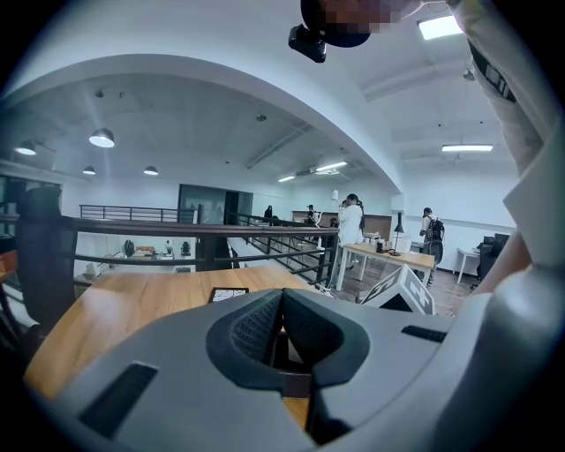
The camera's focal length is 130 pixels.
As for the point at [340, 131] and the point at [244, 172], the farther away is the point at [244, 172].
Measured from the camera, the point at [341, 272] is 6.6ft away.
The camera sees the point at [325, 248] at a depth of 4.9ft.
Of the pair the point at [290, 102] and the point at [255, 161], the one farther out is the point at [255, 161].
The point at [244, 172] and the point at [255, 161] are 2.6ft apart.
In this image, the depth of the point at [226, 115] is roughly 8.9ft.
